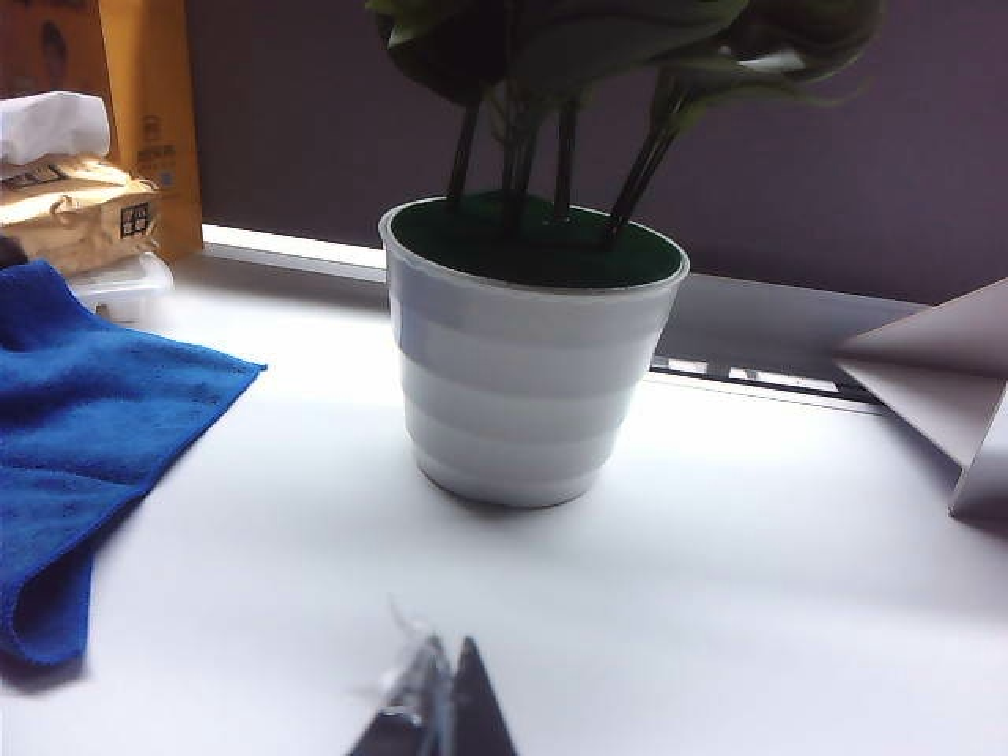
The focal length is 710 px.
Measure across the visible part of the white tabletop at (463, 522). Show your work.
Physical size ≈ 45.0 cm
Opposite edges: (131, 522), (953, 522)
Size in pixels = 953 − 131 = 822 px
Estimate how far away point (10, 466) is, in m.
0.37
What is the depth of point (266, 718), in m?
0.26
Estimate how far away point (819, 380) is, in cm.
58.8
